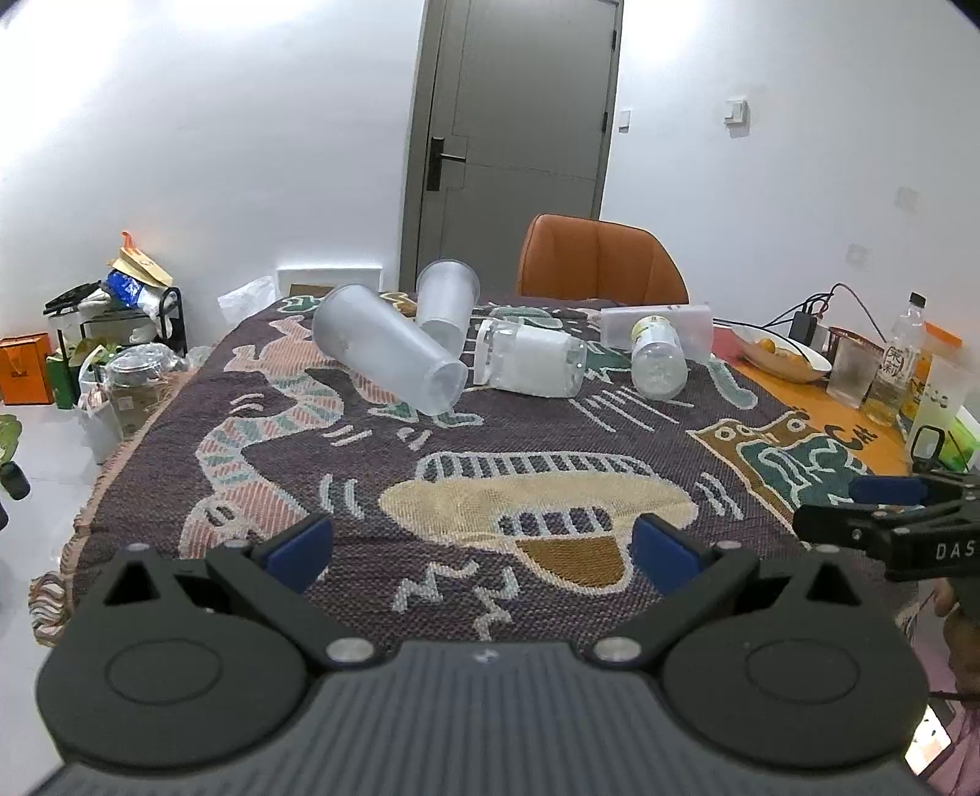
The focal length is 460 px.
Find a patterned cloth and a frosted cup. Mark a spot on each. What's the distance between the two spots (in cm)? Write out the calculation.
Patterned cloth: at (484, 520), depth ≈ 28.0 cm
Frosted cup: at (359, 330), depth ≈ 39.3 cm
Offset across the image ≈ 18.0 cm
Depth offset = 39.3 - 28.0 = 11.3 cm
Distance = √(offset across the image² + depth offset²) = √(18.0² + 11.3²) = 21.3 cm
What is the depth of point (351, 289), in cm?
42.0
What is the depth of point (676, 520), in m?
0.30
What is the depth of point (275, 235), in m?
1.65
